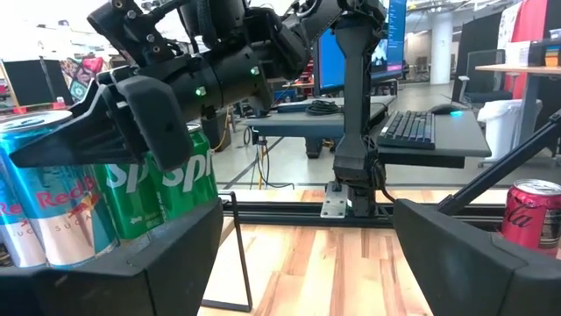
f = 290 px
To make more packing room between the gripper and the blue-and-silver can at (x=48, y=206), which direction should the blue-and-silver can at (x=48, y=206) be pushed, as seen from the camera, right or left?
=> left
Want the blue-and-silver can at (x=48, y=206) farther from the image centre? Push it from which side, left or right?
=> right
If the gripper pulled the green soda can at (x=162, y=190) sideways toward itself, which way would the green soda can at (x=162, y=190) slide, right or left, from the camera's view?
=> right
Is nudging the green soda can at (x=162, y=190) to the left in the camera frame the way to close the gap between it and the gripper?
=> no
